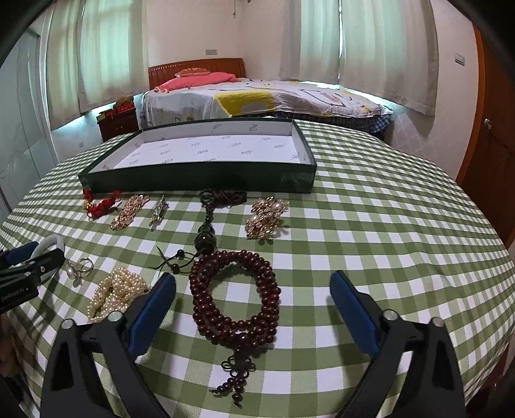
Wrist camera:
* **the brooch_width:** 24 millimeters
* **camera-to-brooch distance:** 156 millimeters
